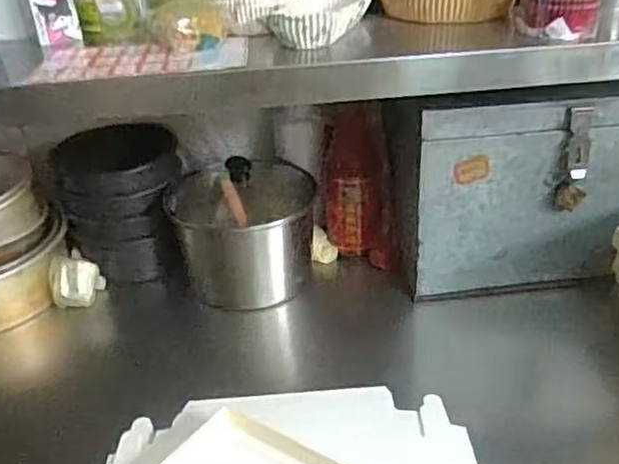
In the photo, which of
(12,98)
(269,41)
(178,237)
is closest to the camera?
(269,41)

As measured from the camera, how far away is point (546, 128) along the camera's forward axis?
745 mm

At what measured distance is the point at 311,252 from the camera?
0.90 meters

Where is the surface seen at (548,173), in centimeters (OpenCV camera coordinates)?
(27.1, -6.5, 77.3)

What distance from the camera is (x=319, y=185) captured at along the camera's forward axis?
91.5 cm

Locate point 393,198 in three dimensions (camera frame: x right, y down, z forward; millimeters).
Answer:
(112, -43, 911)

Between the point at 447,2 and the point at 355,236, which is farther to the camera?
the point at 355,236

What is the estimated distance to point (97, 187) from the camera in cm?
89.9

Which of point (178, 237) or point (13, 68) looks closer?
point (13, 68)

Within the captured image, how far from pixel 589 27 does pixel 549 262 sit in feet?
0.94

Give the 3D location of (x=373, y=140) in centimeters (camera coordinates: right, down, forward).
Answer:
(8.3, -11.7, 89.4)

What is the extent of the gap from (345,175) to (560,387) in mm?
414

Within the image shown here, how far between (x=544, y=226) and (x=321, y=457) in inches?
15.71

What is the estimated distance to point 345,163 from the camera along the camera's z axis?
906 mm

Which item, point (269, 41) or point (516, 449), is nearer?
point (269, 41)

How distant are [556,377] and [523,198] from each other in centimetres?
28.9

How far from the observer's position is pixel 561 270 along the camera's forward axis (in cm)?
85.1

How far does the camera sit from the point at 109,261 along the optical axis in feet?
3.00

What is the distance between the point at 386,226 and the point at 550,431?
36.1 cm

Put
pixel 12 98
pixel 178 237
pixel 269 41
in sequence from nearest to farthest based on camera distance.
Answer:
pixel 269 41
pixel 178 237
pixel 12 98

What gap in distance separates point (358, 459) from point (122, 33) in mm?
525

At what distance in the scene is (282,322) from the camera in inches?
35.62

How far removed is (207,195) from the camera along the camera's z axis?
925 millimetres
